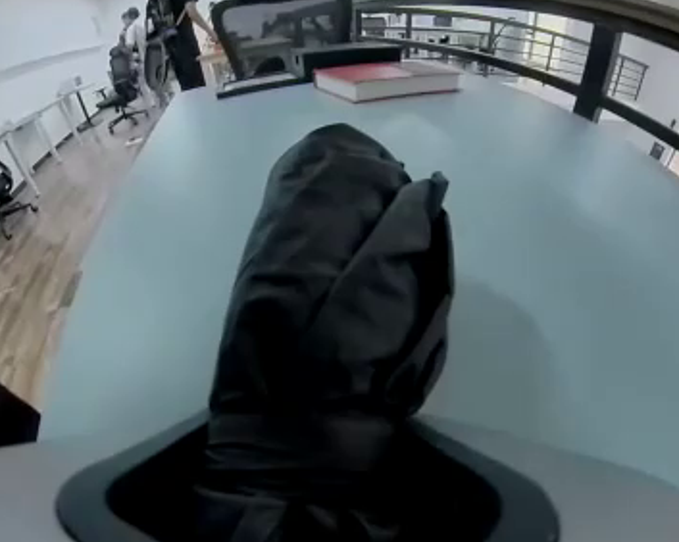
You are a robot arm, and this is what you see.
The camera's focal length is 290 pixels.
- is the spot at 352,358 behind the spot at 245,227 depth-wise
Yes or no?
= No
- Point to the umbrella, then give the depth in mm.
= 337,287, 98 mm
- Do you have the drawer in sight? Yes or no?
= No
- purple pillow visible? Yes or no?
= No
- Check whether the spot at 251,81 lies at a greater depth than the spot at 479,289. Yes or no?
= Yes
